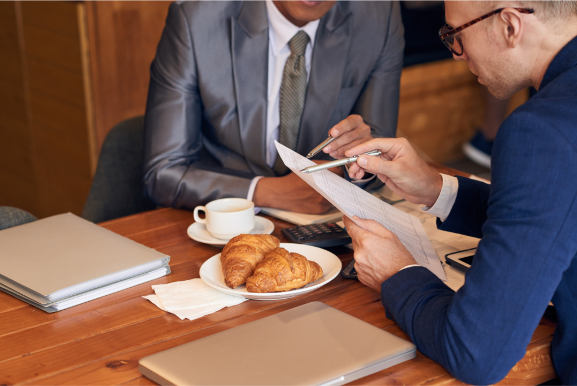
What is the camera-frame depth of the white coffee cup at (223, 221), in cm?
191.3
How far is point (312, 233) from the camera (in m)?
1.908
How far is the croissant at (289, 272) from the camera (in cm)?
173.8
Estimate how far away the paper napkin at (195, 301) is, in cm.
174.1
